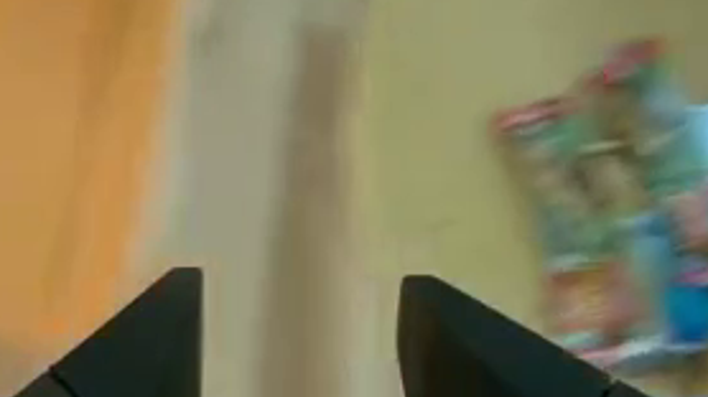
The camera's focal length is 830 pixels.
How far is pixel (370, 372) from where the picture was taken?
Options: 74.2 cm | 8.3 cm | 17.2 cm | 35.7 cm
35.7 cm
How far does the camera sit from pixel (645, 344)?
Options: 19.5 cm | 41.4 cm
41.4 cm
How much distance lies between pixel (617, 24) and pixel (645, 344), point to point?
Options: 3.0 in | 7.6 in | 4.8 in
7.6 in
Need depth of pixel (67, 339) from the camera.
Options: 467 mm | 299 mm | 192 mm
299 mm
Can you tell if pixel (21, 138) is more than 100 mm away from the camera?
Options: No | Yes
Yes
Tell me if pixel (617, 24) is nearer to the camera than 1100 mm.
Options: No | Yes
Yes
